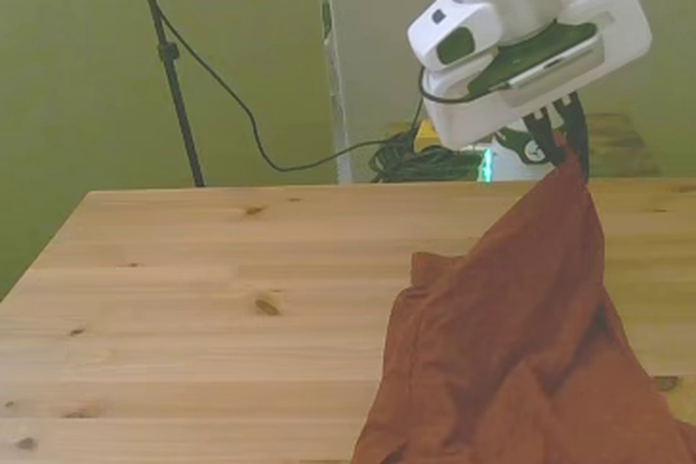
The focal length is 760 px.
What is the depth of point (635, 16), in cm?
62.1
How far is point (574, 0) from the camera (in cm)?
60.4
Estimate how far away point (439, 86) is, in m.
0.61
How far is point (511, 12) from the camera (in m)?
0.57
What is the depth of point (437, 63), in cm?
59.3
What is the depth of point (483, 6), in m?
0.57
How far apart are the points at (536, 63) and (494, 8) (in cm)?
7.5
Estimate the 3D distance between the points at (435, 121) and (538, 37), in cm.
10.7
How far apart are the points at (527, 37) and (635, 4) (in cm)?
9.8
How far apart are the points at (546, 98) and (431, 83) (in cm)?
10.6
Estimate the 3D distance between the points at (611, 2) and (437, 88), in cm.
15.6
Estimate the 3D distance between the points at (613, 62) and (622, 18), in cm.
3.7
